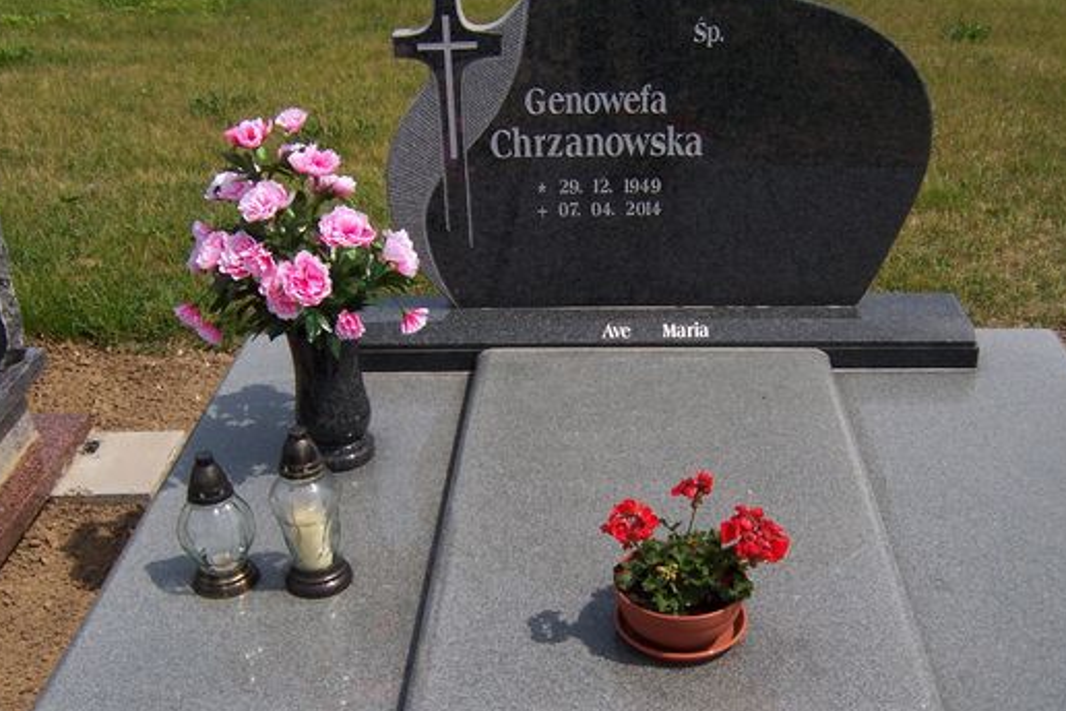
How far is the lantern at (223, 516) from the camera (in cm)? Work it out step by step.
Endpoints: (208, 451), (222, 598)
Physical size ≈ 22.7 cm
Size in the image = √((222 − 208)² + (598 − 451)²) = 148 px
Focal length ≈ 1260 px
Depth = focal length × physical size / size in the image = 1260 × 22.7 / 148 = 193.3 cm
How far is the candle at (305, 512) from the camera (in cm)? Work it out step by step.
Endpoints: (290, 431), (323, 599)
Physical size ≈ 24.2 cm
Size in the image = √((323 − 290)² + (599 − 431)²) = 171 px
Depth = focal length × physical size / size in the image = 1260 × 24.2 / 171 = 178.3 cm
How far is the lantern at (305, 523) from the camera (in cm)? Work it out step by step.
Endpoints: (295, 427), (326, 598)
Physical size ≈ 24.6 cm
Size in the image = √((326 − 295)² + (598 − 427)²) = 174 px
Depth = focal length × physical size / size in the image = 1260 × 24.6 / 174 = 178.1 cm
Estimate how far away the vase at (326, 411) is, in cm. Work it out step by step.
Endpoints: (324, 345), (336, 472)
Physical size ≈ 21.3 cm
Size in the image = √((336 − 324)² + (472 − 345)²) = 128 px
Depth = focal length × physical size / size in the image = 1260 × 21.3 / 128 = 209.7 cm
